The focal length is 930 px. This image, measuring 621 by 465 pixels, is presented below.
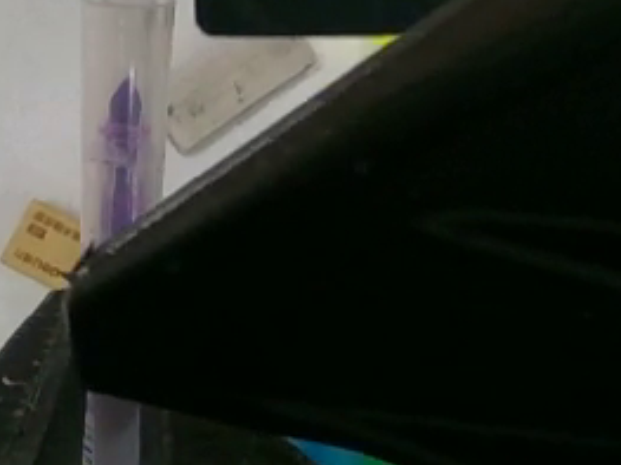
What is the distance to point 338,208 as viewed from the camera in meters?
0.067

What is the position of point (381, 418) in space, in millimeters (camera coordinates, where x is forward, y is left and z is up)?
(80, -6, -16)

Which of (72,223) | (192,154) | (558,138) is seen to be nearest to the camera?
(558,138)

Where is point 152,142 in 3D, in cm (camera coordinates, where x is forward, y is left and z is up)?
(13.3, 2.3, 1.3)

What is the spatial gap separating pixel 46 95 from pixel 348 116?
23.8 centimetres

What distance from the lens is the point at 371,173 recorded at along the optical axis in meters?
0.065

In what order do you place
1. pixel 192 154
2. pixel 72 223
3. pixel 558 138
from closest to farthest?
pixel 558 138 < pixel 72 223 < pixel 192 154

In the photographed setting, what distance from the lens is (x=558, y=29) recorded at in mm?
59

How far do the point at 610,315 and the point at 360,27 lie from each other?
0.302ft

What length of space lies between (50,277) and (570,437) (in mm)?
215

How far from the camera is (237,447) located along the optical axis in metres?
0.087

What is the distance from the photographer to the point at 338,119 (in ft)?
0.223

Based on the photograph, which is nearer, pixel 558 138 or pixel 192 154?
pixel 558 138

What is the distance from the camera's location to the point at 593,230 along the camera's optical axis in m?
0.065

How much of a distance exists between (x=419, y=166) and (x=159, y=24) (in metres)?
0.075

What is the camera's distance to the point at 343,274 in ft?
0.232

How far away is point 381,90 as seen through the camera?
0.219 feet

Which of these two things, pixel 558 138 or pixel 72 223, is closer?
pixel 558 138

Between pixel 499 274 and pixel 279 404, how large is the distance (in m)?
0.024

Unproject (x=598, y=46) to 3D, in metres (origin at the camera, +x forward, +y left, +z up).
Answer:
(0.058, -0.017, 0.011)

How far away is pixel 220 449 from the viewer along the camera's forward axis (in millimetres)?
86

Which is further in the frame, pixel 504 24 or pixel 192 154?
pixel 192 154

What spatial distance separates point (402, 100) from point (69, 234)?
221 mm
